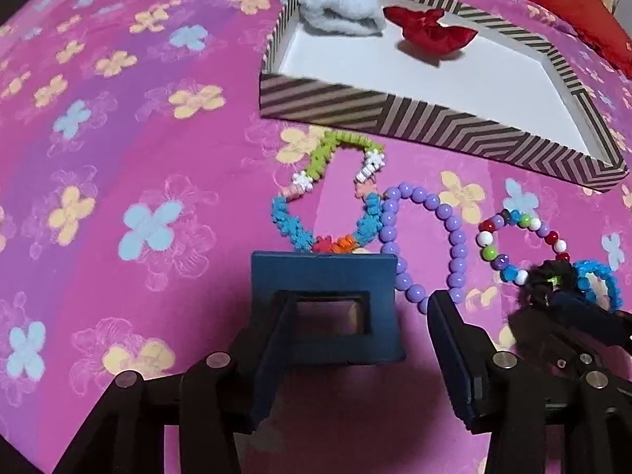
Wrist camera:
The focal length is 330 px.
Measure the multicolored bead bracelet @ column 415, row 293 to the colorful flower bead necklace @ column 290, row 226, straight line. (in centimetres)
7.3cm
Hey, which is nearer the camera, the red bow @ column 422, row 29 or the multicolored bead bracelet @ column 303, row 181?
the multicolored bead bracelet
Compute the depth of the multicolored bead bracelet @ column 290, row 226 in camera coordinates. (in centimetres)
16.7cm
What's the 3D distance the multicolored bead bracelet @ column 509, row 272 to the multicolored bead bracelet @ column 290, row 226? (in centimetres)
13.1cm
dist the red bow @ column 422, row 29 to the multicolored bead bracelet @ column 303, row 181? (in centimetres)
19.8cm
